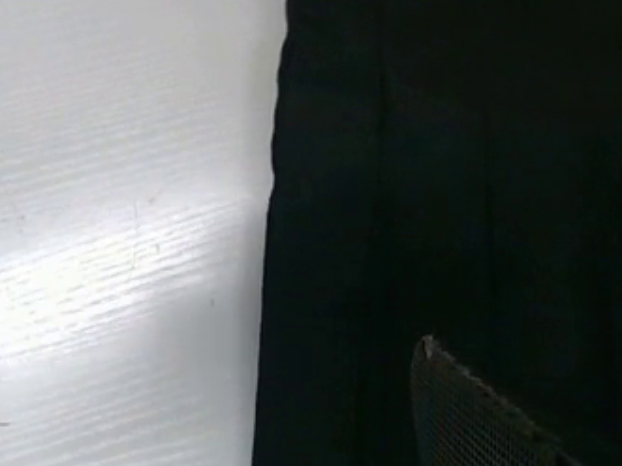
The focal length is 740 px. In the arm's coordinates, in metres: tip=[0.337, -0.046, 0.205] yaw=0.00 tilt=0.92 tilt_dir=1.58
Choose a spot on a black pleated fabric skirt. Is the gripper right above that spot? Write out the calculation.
Black pleated fabric skirt: at (549, 143)
Where the gripper would land: (215, 318)
Error right in the image ≈ 0.150 m
Error up in the image ≈ 0.081 m
Image right, in the arm's axes = (cos(yaw), sin(yaw)) = (cos(0.00), sin(0.00)) = (1.000, 0.000)
Image up, in the arm's axes = (-sin(yaw), cos(yaw)) = (0.000, 1.000)
Move = error right * image right + error up * image up = 0.150 * (1.000, 0.000) + 0.081 * (0.000, 1.000) = (0.150, 0.081) m
New position = tip + move = (0.337, -0.046) + (0.150, 0.081) = (0.487, 0.035) m
Distance to move = sqrt(0.150^2 + 0.081^2) = 0.170 m
Lined up (within 0.02 m)? 0.170 >= 0.02, so no
